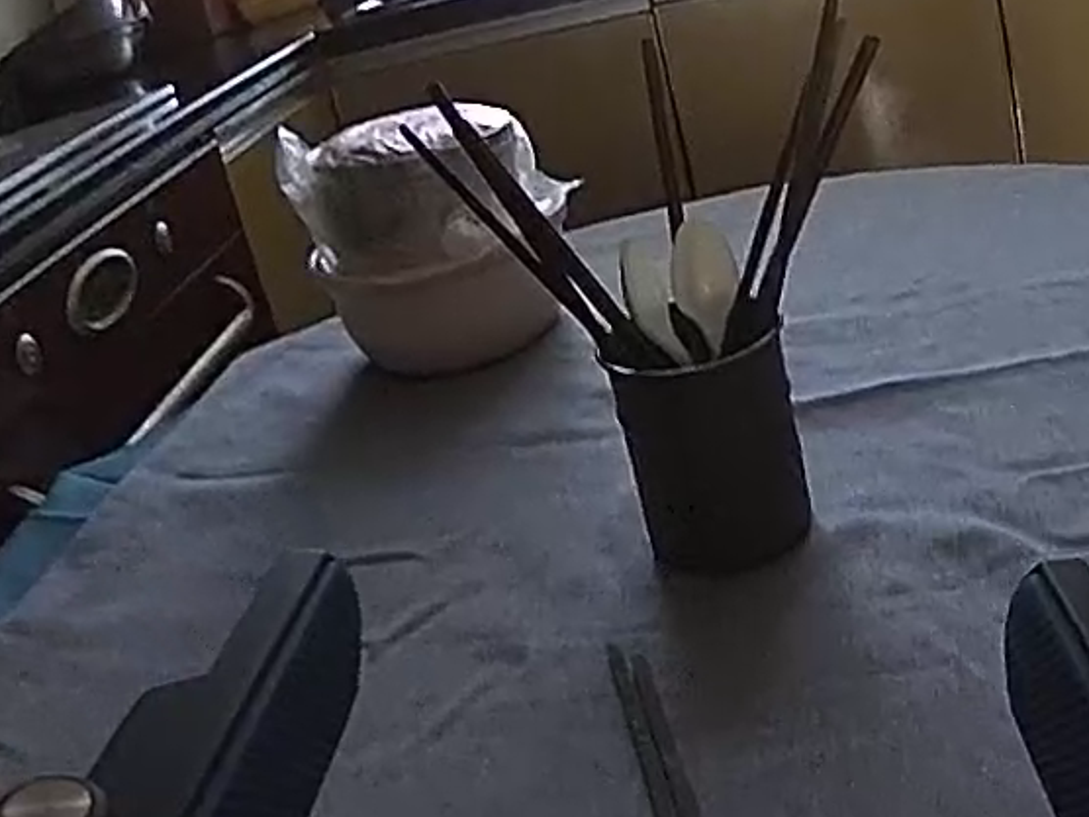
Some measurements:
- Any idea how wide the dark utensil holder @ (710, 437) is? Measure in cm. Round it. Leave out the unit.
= 7
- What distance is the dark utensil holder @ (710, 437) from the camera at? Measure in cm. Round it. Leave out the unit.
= 48
